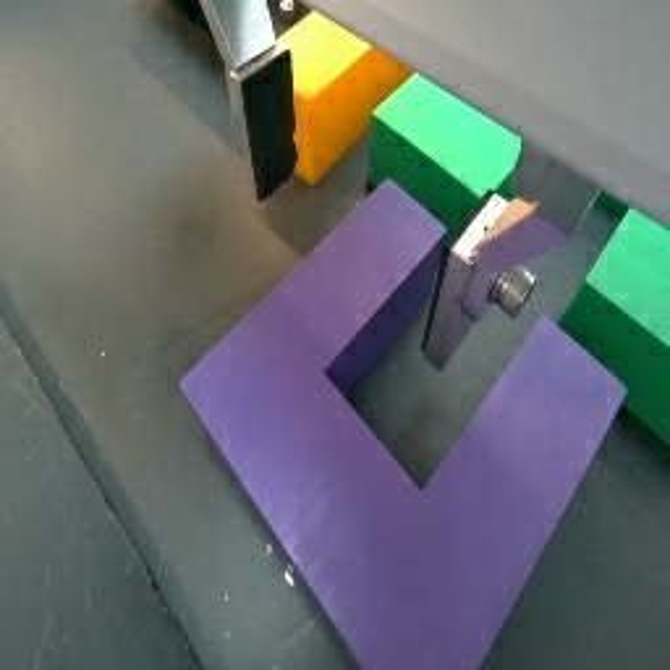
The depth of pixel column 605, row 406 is 12.3 centimeters.
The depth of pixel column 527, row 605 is 12.8 centimeters.
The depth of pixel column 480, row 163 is 16.6 centimeters.
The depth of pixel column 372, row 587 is 10.3 centimeters.
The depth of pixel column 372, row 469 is 11.6 centimeters.
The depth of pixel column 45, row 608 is 11.3 centimeters.
